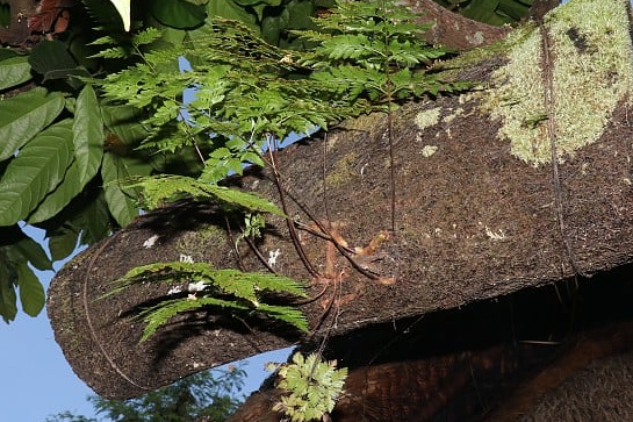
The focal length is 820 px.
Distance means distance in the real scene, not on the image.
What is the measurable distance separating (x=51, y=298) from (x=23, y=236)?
38.8 inches

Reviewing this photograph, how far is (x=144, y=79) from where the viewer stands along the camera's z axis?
1.18 metres

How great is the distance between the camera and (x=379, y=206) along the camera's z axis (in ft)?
3.86

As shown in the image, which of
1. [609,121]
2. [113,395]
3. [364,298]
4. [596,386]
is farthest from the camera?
[596,386]

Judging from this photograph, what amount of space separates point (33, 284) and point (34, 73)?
1018 mm

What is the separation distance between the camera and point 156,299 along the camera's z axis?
1.49 meters

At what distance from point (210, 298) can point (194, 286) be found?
0.32ft

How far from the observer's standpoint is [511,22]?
2.18 m

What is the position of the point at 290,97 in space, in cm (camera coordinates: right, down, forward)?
(-4, -17, 120)

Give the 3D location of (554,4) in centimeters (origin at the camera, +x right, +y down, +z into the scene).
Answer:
(41, -35, 140)

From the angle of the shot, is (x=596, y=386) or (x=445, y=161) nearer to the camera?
(x=445, y=161)

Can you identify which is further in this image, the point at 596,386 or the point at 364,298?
the point at 596,386

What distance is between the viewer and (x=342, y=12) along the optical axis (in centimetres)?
114

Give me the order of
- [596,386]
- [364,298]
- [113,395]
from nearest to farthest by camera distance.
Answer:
[364,298], [113,395], [596,386]

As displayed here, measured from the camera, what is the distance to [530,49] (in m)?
1.15

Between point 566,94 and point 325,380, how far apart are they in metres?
0.52

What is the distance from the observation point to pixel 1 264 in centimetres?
266

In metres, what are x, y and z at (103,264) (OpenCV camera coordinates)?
(-0.41, 0.10, 1.59)

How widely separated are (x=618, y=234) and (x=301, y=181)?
0.49 meters

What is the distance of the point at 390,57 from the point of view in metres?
1.15

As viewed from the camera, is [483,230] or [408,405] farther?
[408,405]

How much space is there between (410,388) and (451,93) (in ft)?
5.09

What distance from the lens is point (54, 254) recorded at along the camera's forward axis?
106 inches
